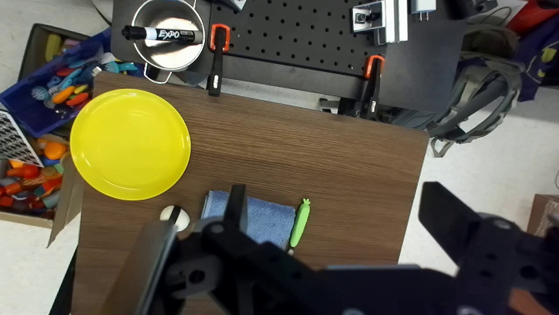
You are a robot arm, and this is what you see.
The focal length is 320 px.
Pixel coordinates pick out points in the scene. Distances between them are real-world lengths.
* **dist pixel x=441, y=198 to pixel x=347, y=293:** 87 millimeters
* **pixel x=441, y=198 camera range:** 142 millimeters
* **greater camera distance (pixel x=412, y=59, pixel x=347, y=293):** Pixel x=412, y=59
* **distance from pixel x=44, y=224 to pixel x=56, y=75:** 485 millimeters
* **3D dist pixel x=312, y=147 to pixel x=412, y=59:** 248 millimeters
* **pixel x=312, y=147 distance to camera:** 609 millimeters
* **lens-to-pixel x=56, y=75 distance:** 938 millimeters
